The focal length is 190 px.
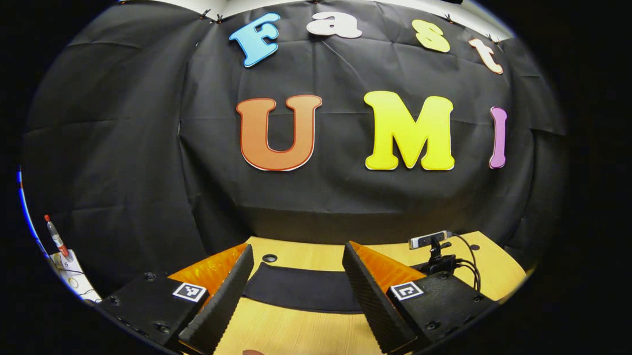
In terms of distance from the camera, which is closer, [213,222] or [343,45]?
[343,45]

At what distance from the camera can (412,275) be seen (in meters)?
0.084

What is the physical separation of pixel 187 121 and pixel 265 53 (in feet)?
1.315

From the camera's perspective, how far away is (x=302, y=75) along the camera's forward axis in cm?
51.9

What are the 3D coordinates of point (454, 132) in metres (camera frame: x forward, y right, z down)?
(0.498, 0.492, -0.174)

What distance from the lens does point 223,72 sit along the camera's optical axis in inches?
20.47

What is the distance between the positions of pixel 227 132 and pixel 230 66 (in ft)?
1.000

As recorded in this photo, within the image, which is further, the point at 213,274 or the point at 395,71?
the point at 395,71

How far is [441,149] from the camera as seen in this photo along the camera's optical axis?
0.519 meters

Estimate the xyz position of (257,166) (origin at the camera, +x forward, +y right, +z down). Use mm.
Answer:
(581, -192, -40)

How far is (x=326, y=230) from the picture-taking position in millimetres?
643

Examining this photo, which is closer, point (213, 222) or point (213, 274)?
point (213, 274)

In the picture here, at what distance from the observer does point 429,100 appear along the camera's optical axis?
1.622 ft

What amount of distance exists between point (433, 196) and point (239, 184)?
67.8 cm

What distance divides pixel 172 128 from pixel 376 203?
77.7cm

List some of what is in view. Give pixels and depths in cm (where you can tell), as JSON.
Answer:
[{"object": "jeans", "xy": [302, 290], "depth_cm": 39.3}, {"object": "stand", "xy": [432, 249]}]

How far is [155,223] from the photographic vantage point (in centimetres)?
43.9

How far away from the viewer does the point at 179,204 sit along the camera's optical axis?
53.3 cm
